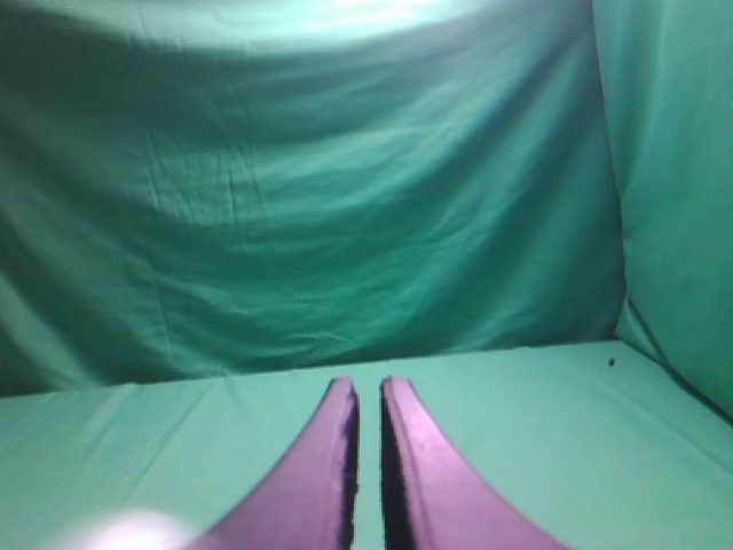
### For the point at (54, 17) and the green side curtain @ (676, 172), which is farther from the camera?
I'd go with the point at (54, 17).

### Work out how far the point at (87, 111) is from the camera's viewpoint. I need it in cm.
It's 64.6cm away.

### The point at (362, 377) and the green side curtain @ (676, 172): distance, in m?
Just about 0.388m.

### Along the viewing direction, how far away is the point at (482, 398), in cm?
Maybe 57.0cm.

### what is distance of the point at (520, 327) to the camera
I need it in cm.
I'd say 65.4cm.

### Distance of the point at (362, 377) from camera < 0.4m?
no

